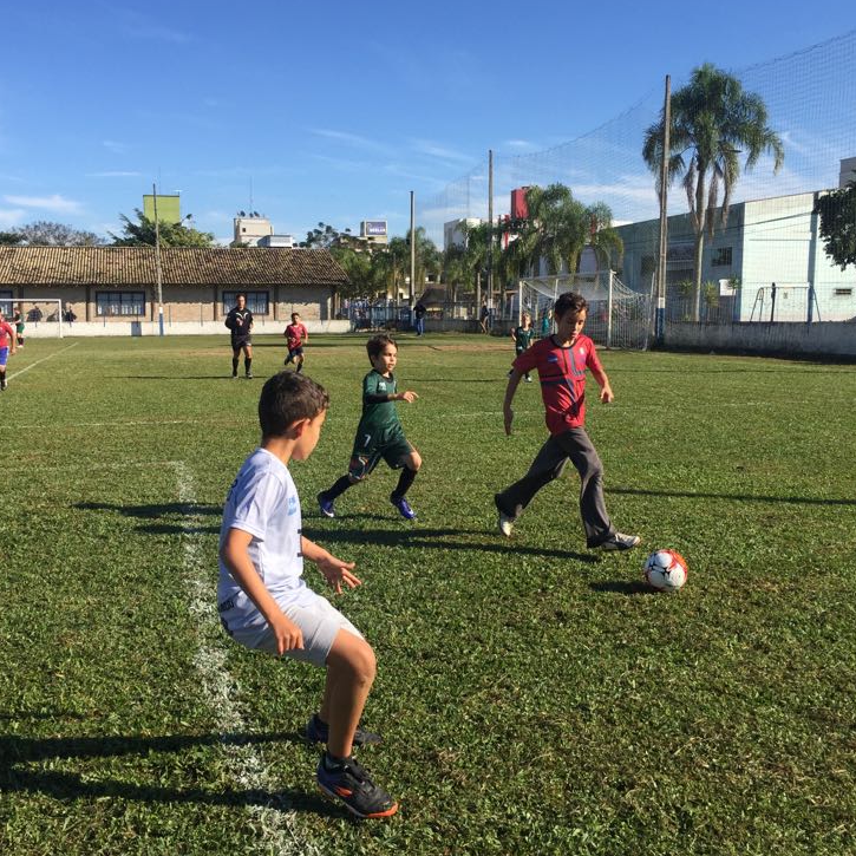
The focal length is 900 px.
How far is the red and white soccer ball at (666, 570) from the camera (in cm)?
537.1
